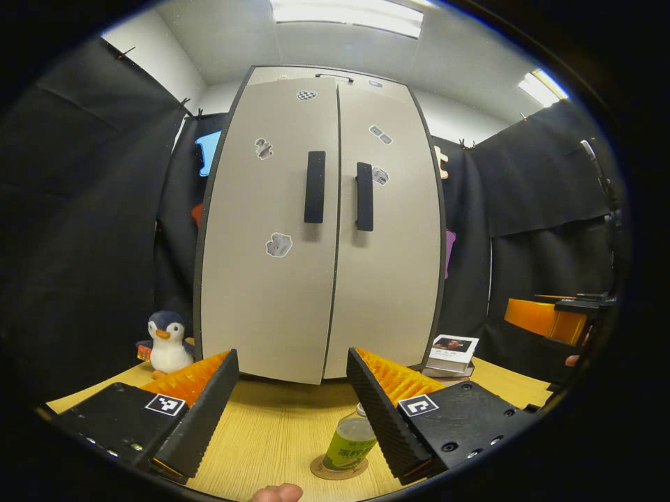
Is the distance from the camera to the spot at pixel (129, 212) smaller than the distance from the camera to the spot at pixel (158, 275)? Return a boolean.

true

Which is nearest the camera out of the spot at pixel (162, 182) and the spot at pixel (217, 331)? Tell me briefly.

Looks like the spot at pixel (217, 331).

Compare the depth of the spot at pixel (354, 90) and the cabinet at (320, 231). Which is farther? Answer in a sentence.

The spot at pixel (354, 90) lies farther out.

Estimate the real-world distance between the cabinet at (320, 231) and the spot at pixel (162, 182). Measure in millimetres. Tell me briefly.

About 979 mm, straight-line.

